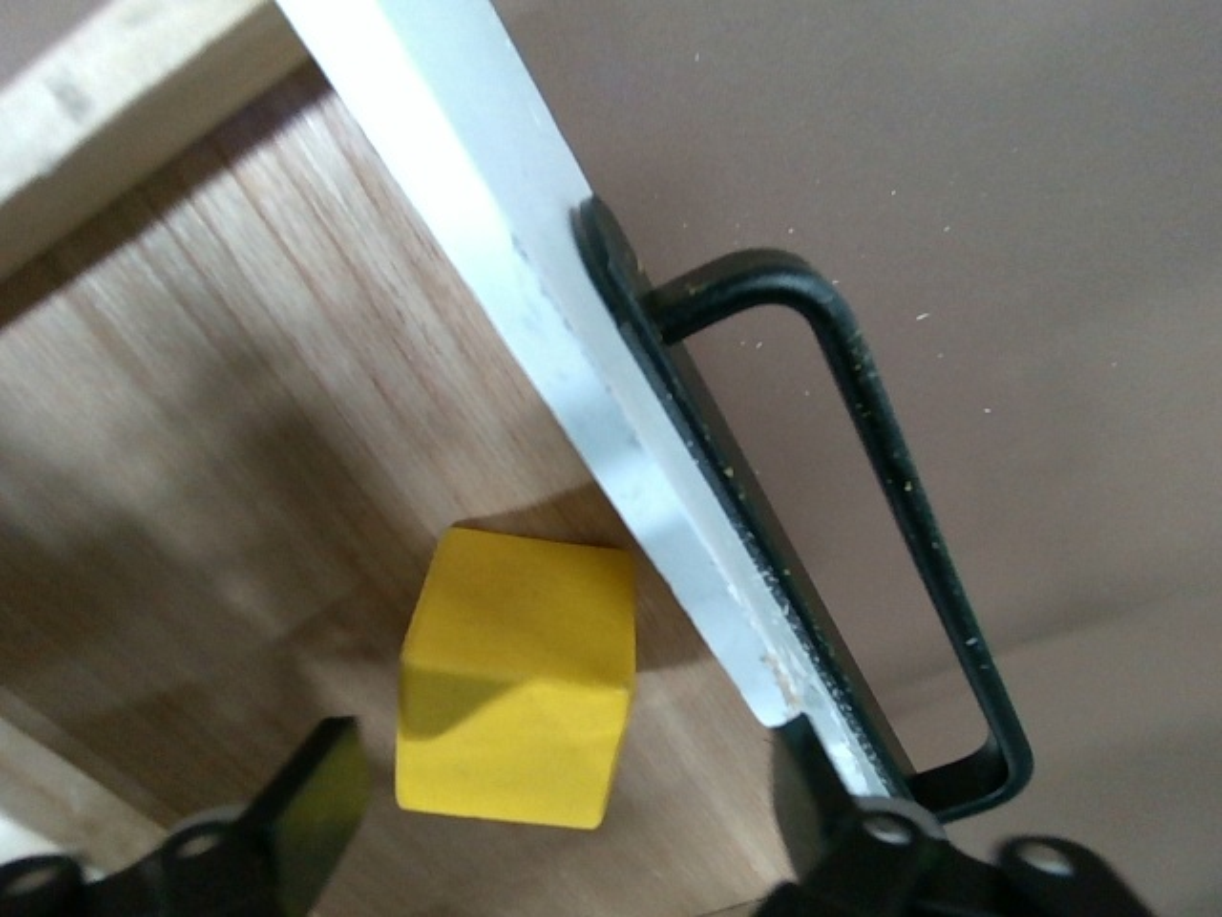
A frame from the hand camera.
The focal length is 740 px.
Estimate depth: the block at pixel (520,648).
It's roughly 15.7 cm from the lens.
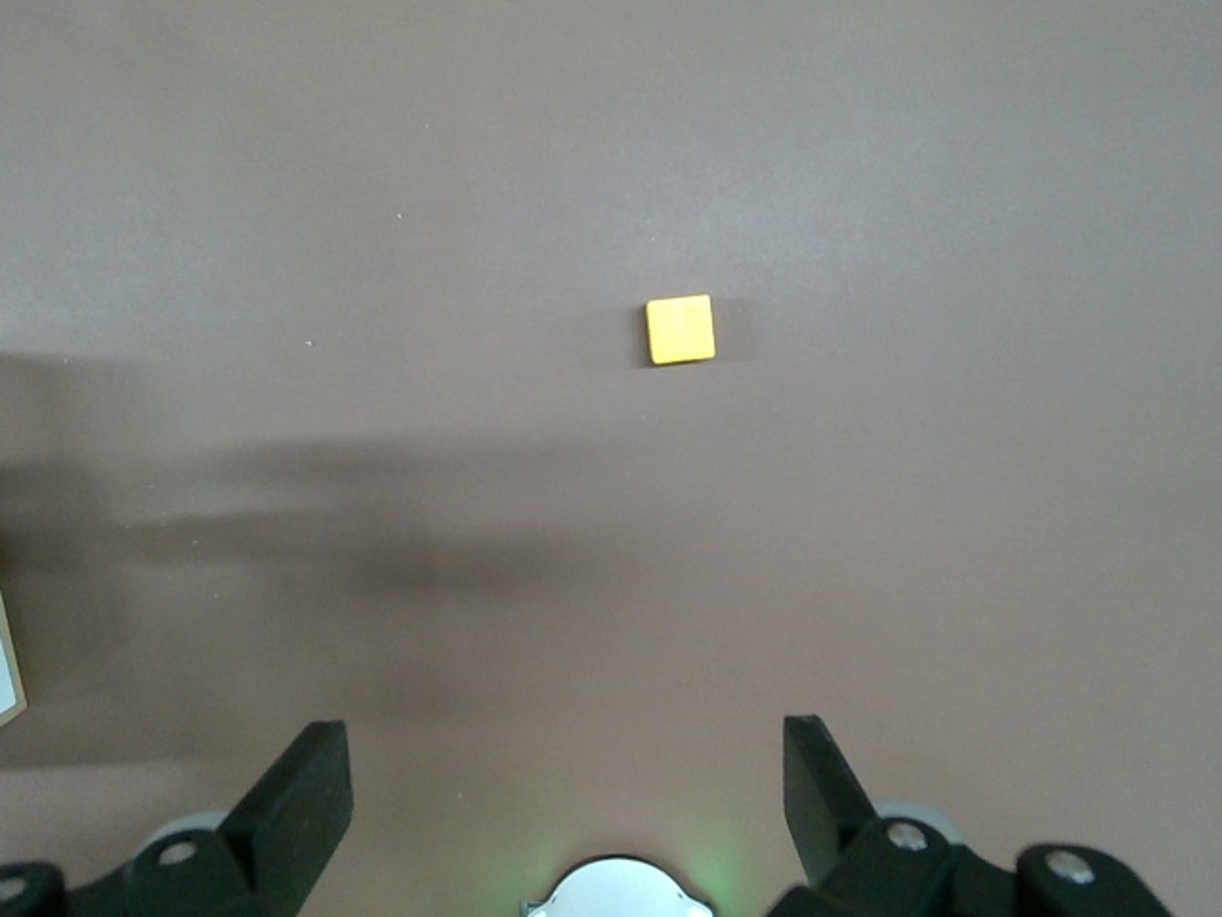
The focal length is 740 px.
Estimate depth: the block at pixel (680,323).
It's roughly 59.8 cm from the lens.
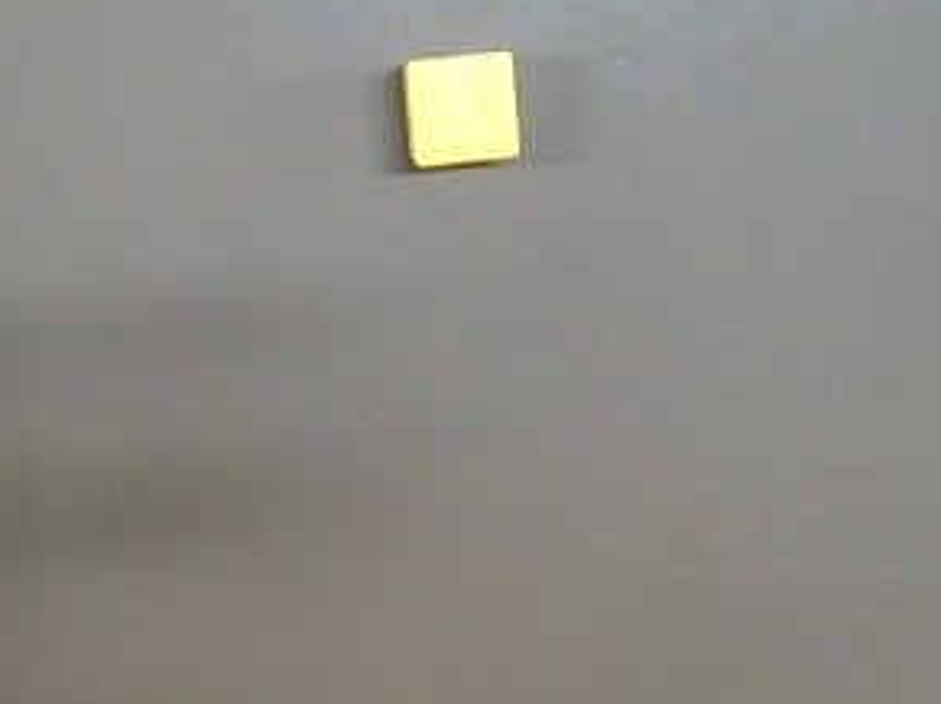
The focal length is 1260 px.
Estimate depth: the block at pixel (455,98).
It's roughly 60.0 cm from the lens.
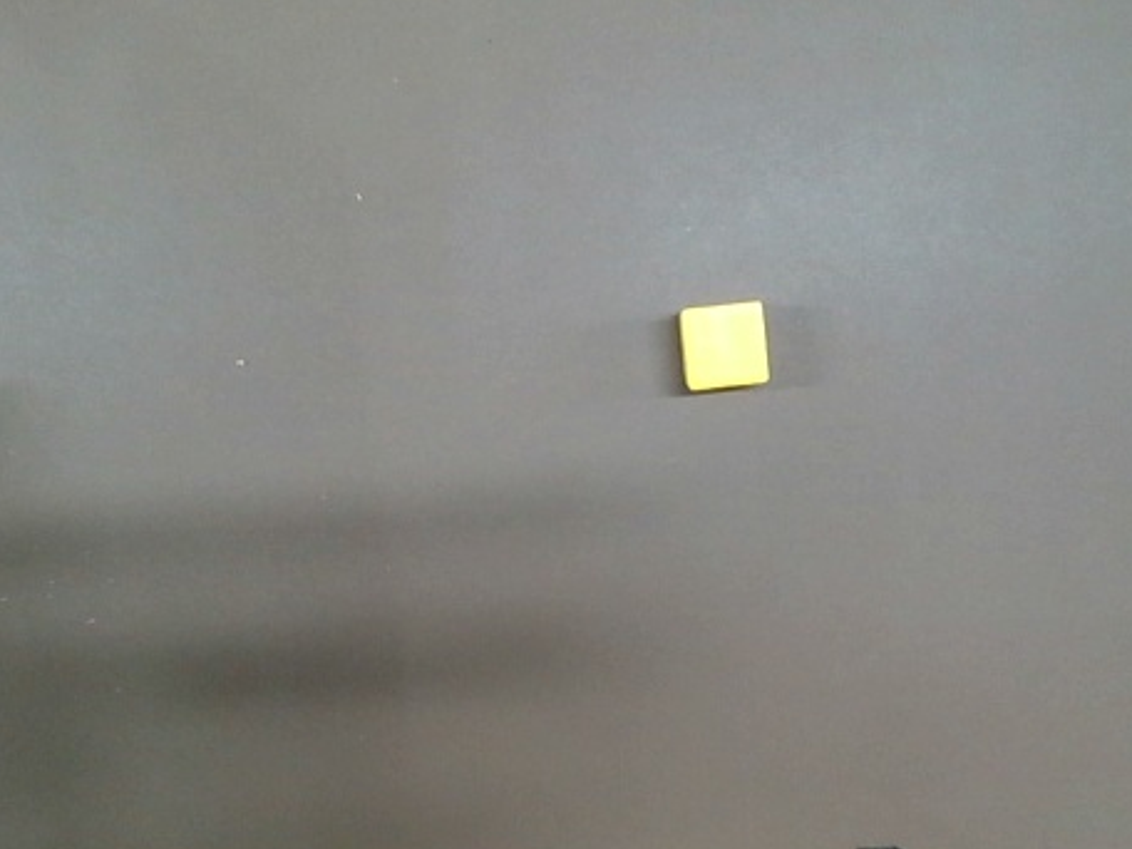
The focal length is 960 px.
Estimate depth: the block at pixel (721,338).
It's roughly 59.8 cm from the lens.
